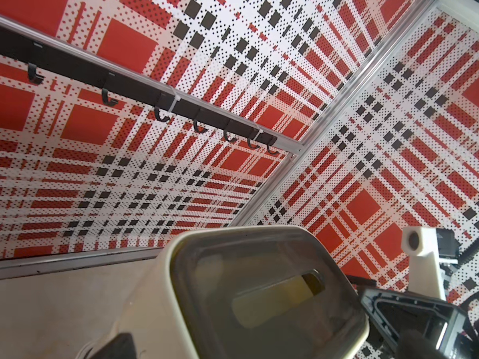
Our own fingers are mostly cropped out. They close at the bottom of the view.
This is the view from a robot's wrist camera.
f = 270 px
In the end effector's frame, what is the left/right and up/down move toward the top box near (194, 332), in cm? left 3.5, then down 3.0
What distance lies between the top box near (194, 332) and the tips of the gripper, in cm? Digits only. 5.5
